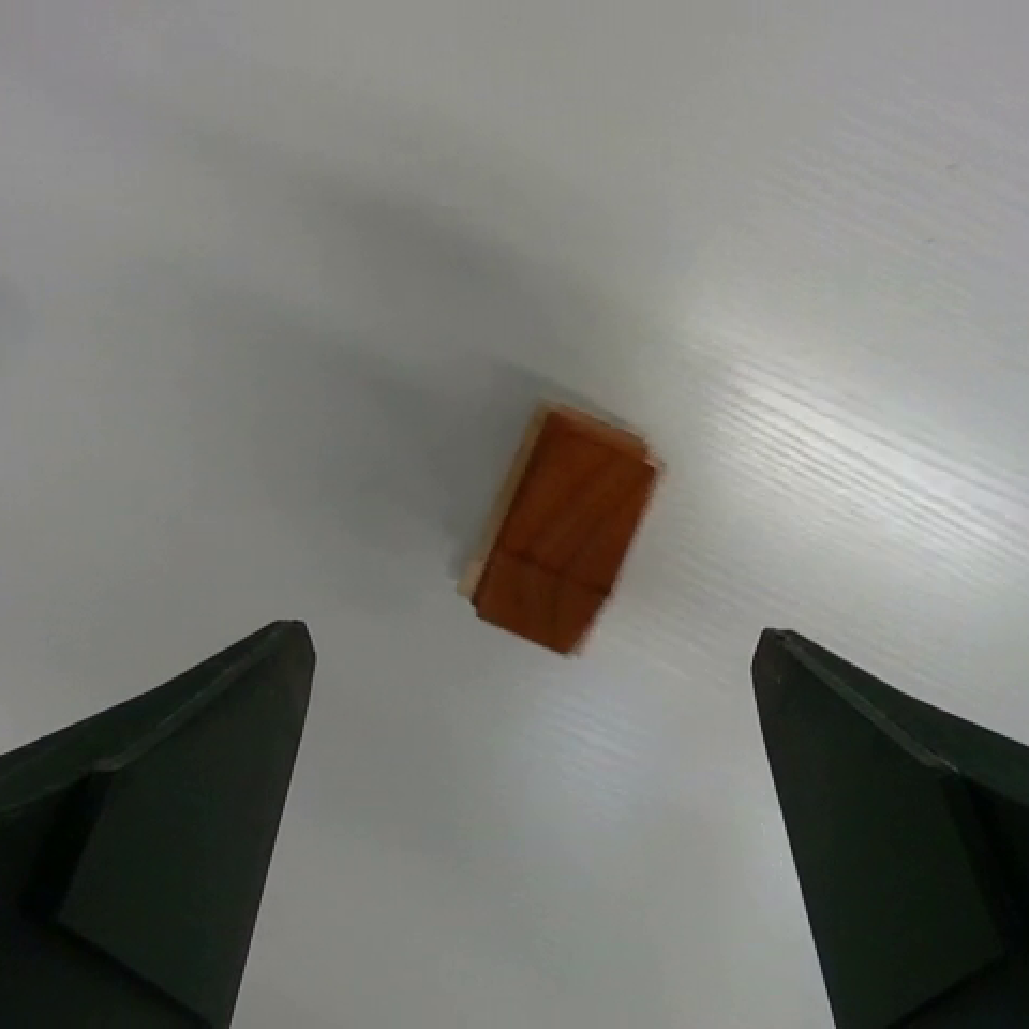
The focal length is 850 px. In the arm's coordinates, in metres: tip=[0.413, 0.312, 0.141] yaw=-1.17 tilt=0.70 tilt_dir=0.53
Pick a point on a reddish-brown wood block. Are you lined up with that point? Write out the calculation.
Reddish-brown wood block: at (579, 483)
Spot straight below the gripper: (562, 553)
Offset right in the image ≈ 0.005 m
Offset up in the image ≈ 0.019 m
Image right, in the arm's axes = (cos(yaw), sin(yaw)) = (cos(-1.17), sin(-1.17)) = (0.390, -0.921)
Image up, in the arm's axes = (-sin(yaw), cos(yaw)) = (0.921, 0.390)
Move = offset right · image right + offset up · image up = 0.005 · (0.390, -0.921) + 0.019 · (0.921, 0.390) = (0.019, 0.003) m
Target = tip + move = (0.413, 0.312) + (0.019, 0.003) = (0.432, 0.315) m
Distance to move = √(0.019² + 0.003²) = 0.019 m
Lined up (within 0.02 m)? 0.019 < 0.02, so yes
